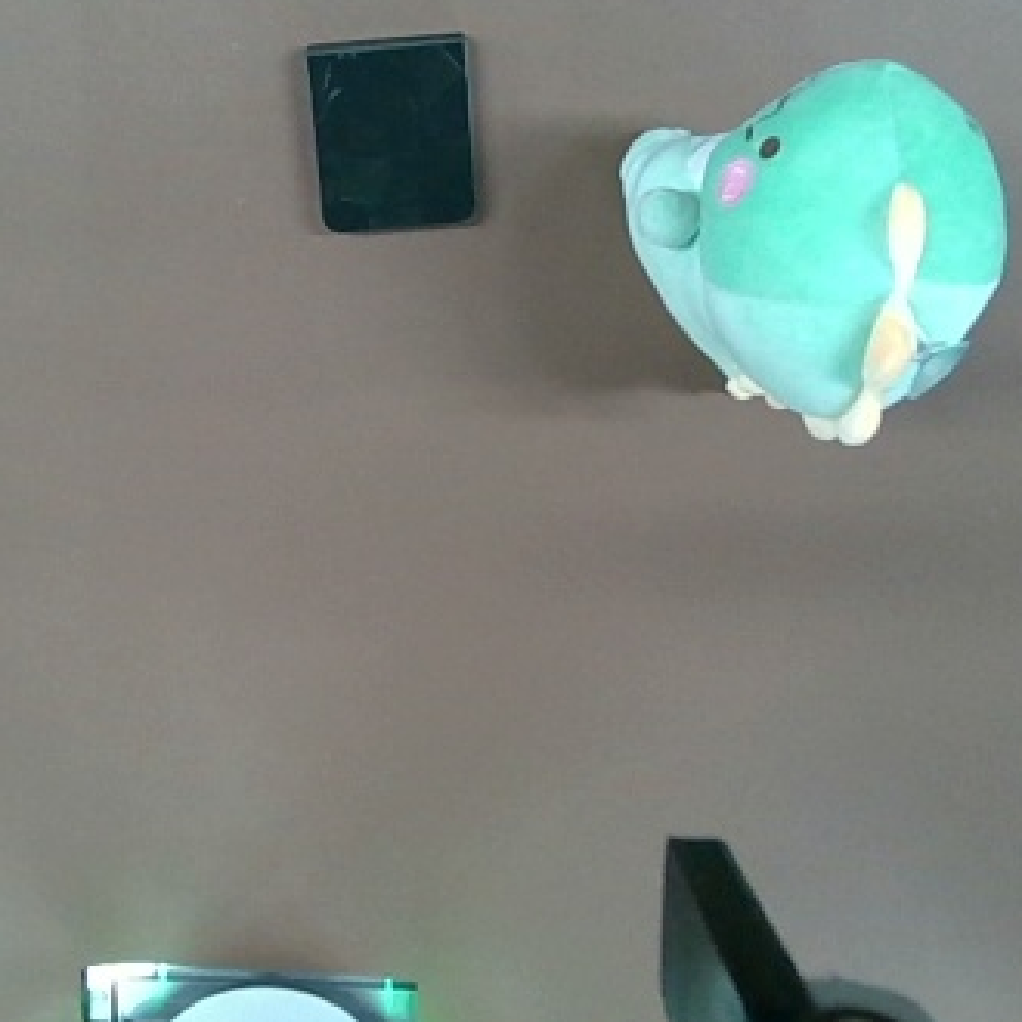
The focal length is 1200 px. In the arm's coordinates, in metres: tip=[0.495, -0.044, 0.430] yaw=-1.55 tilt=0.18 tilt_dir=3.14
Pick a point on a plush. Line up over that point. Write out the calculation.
Plush: pixel (822, 240)
Where the gripper would land: (372, 292)
Error right in the image: about 0.149 m
Error up in the image: about 0.050 m
Image right, in the arm's axes = (cos(yaw), sin(yaw)) = (cos(-1.55), sin(-1.55)) = (0.021, -1.000)
Image up, in the arm's axes = (-sin(yaw), cos(yaw)) = (1.000, 0.021)
Move = error right * image right + error up * image up = 0.149 * (0.021, -1.000) + 0.050 * (1.000, 0.021) = (0.053, -0.148) m
New position = tip + move = (0.495, -0.044) + (0.053, -0.148) = (0.548, -0.192) m
Length of the move = sqrt(0.053^2 + (-0.148)^2) = 0.157 m
Already lined up (within 0.02 m)? 0.157 >= 0.02, so no
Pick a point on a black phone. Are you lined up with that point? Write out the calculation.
Black phone: pixel (388, 97)
Where the gripper would land: (372, 292)
Error right in the image: about 0.009 m
Error up in the image: about 0.091 m
Image right, in the arm's axes = (cos(yaw), sin(yaw)) = (cos(-1.55), sin(-1.55)) = (0.021, -1.000)
Image up, in the arm's axes = (-sin(yaw), cos(yaw)) = (1.000, 0.021)
Move = error right * image right + error up * image up = 0.009 * (0.021, -1.000) + 0.091 * (1.000, 0.021) = (0.091, -0.007) m
New position = tip + move = (0.495, -0.044) + (0.091, -0.007) = (0.586, -0.051) m
Length of the move = sqrt(0.091^2 + (-0.007)^2) = 0.091 m
Lined up (within 0.02 m)? 0.091 >= 0.02, so no
